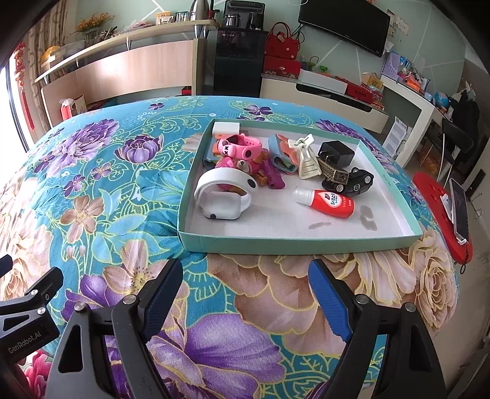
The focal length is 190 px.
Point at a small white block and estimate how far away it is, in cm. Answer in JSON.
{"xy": [227, 126], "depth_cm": 27.4}
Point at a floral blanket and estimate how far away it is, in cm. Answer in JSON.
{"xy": [92, 190], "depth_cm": 19.7}
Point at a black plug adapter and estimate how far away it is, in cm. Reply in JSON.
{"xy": [335, 152], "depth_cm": 24.6}
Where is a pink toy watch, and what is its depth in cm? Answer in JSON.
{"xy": [242, 147], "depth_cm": 19.1}
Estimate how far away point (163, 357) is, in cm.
10.1
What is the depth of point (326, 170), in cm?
21.5
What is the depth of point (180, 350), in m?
0.108
